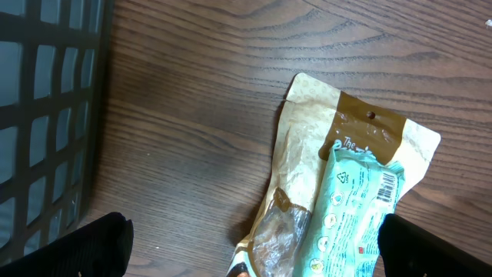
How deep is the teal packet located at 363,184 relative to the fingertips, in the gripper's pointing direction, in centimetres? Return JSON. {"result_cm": 9.7}
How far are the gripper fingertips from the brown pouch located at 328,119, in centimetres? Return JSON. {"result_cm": 14.5}
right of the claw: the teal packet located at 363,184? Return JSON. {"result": true}
